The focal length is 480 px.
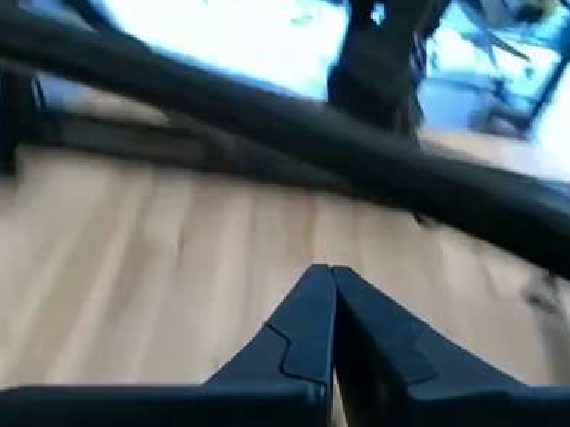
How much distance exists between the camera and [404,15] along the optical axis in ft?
1.369

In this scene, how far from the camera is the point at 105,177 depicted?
0.494m

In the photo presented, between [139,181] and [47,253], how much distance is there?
0.398ft

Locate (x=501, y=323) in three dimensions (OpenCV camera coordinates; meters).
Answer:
(0.196, 0.099, 0.431)

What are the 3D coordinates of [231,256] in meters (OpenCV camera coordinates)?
(-0.048, 0.040, 0.440)

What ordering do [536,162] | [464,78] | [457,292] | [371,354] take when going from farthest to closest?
[464,78] → [536,162] → [457,292] → [371,354]

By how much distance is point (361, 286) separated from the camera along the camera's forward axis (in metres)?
0.094

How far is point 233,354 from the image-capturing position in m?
0.369

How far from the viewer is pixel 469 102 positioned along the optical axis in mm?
2547

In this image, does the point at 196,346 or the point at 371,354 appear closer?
the point at 371,354

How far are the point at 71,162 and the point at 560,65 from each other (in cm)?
272.4

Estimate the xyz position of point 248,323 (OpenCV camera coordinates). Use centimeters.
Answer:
(-3.0, 8.9, 39.1)

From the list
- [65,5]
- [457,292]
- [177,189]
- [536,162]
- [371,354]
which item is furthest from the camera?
[536,162]

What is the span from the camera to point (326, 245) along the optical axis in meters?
0.470

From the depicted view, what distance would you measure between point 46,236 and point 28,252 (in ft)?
0.073

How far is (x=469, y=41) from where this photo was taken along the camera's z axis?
2813mm

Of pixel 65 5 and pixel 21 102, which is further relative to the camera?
pixel 21 102

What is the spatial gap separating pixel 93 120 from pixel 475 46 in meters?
2.802

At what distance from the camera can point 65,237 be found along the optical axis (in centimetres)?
42.7

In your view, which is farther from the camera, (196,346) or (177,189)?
(177,189)

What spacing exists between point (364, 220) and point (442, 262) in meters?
0.089

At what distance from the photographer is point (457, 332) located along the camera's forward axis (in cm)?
41.5

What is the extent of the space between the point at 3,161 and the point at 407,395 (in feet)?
1.712
